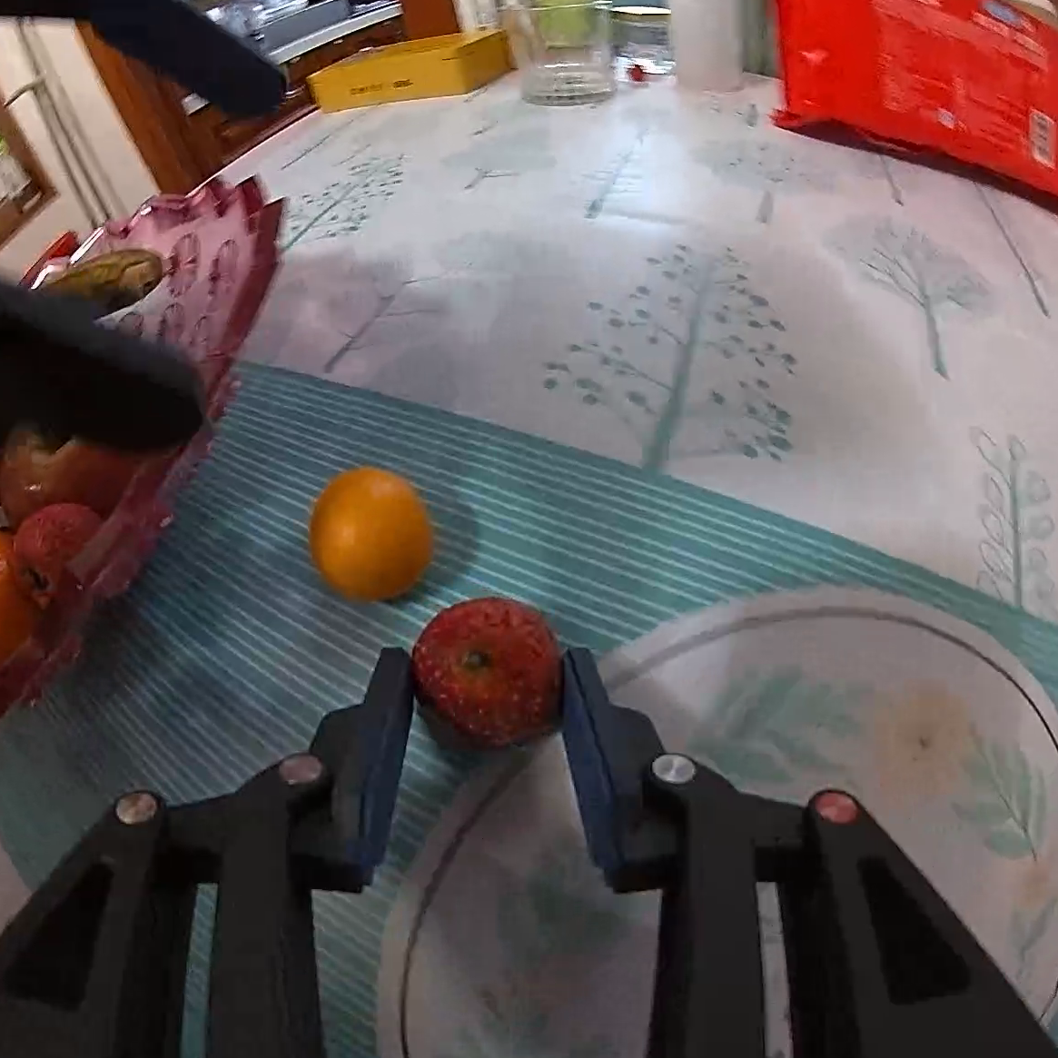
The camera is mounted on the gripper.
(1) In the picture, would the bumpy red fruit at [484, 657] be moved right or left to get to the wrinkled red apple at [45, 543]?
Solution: left
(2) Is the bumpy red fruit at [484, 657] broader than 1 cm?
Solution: yep
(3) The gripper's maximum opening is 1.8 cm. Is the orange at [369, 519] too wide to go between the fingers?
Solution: yep
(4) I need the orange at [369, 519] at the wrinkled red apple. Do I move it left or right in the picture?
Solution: left
